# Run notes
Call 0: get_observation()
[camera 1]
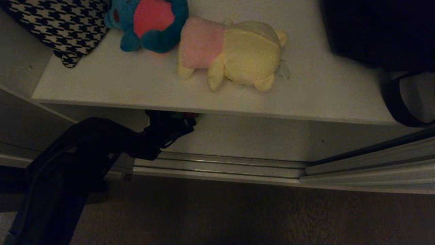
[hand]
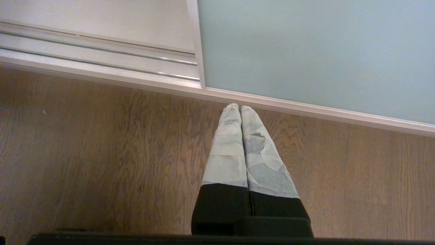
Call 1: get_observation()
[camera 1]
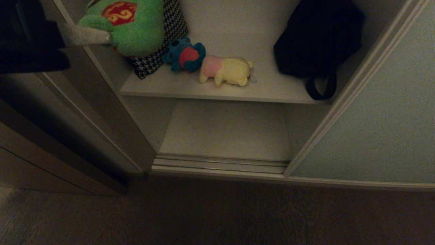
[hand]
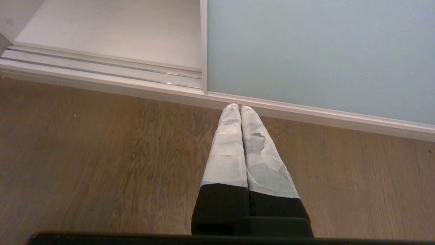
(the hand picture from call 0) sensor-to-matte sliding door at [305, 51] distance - 0.307 metres.
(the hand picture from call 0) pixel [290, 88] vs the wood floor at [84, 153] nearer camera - Pixel [290, 88].
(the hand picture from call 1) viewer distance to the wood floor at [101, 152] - 0.734 metres.
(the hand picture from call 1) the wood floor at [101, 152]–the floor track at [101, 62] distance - 0.331 metres.
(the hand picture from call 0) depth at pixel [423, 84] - 0.358 metres.
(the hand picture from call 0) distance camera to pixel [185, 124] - 0.651 metres.
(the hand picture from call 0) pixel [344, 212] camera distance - 0.639 metres.
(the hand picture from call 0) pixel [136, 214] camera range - 0.614 metres.
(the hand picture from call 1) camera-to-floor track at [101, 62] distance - 0.796 metres.
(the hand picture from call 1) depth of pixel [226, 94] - 0.752 metres.
